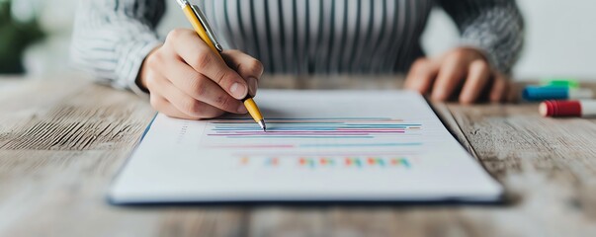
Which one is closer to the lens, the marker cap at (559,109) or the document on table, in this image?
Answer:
document on table
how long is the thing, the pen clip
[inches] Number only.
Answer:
1.6
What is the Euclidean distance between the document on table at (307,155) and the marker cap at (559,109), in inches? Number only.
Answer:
9.8
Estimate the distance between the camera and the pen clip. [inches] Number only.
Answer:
27.1
